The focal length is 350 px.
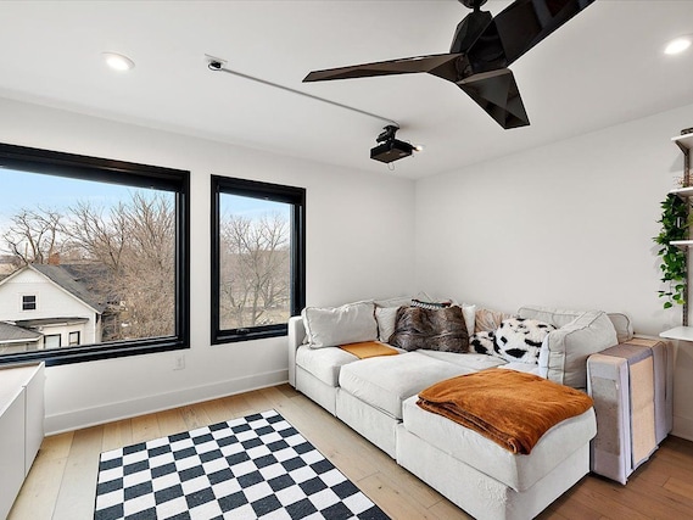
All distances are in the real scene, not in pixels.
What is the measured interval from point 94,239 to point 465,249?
145 inches

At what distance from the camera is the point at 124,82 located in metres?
2.25

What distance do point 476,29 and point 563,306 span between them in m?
2.73

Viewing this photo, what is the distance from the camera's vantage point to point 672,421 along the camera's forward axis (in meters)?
2.58

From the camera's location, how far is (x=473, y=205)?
3985mm

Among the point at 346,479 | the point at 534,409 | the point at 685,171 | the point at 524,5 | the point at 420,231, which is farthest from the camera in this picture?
the point at 420,231

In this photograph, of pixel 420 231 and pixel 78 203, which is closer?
pixel 78 203

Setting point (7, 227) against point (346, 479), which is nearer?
point (346, 479)

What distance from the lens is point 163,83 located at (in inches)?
89.3

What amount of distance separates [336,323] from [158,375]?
64.1 inches

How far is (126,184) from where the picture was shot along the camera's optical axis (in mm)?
2964

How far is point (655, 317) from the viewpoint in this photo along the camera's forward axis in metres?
2.65

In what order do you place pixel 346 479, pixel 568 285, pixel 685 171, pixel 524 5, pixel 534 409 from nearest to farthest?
pixel 524 5 < pixel 534 409 < pixel 346 479 < pixel 685 171 < pixel 568 285

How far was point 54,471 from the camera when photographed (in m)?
2.19

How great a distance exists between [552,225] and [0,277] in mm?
4532

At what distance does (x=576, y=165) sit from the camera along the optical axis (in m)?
3.08

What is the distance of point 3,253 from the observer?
2.57 metres

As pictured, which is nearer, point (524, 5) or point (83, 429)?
point (524, 5)

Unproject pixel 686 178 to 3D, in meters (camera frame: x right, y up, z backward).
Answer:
(2.47, 0.59, -2.50)

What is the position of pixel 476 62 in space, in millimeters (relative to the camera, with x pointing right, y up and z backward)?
(502, 758, -1331)

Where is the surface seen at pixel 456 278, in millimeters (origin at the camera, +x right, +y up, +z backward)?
(1322, -219, -4170)

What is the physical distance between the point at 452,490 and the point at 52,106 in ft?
12.1

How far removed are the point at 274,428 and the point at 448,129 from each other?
284 centimetres
